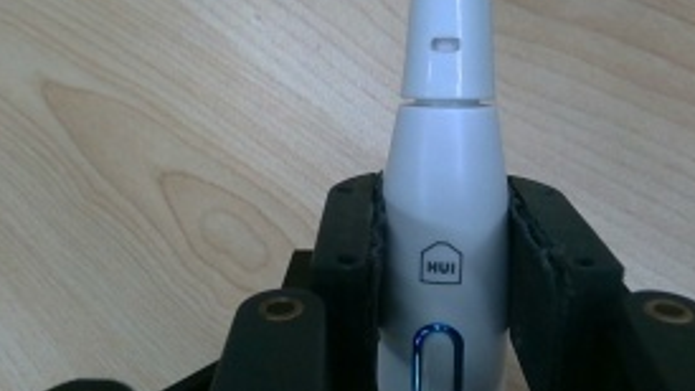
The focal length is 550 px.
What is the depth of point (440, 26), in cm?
8.8
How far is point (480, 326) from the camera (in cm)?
9.0
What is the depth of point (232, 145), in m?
0.17
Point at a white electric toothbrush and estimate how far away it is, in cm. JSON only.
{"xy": [442, 181], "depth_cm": 8.8}
